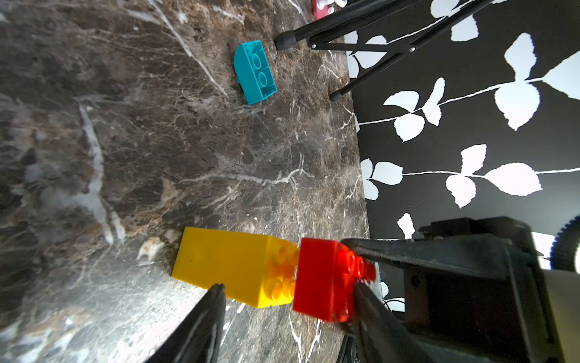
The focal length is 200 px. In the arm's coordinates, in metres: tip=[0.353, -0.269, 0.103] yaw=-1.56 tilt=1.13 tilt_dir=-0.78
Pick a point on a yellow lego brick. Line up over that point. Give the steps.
Yellow lego brick: at (250, 262)
Going straight down, the gripper lands at: (285, 291)
Gap right in the picture ≈ -0.003 m
Gap up in the picture ≈ 0.010 m
Picture right, in the arm's axes = (cos(yaw), sin(yaw)) = (cos(-1.56), sin(-1.56)) = (0.011, -1.000)
Picture up, in the arm's axes = (-sin(yaw), cos(yaw)) = (1.000, 0.011)
Move = gap right · picture right + gap up · picture up = -0.003 · (0.011, -1.000) + 0.010 · (1.000, 0.011) = (0.010, 0.003) m
Target = tip + move = (0.353, -0.269) + (0.010, 0.003) = (0.363, -0.266) m
Distance to move = √(0.010² + 0.003²) = 0.010 m
Lined up already (within 0.02 m)? 0.010 < 0.02, so yes
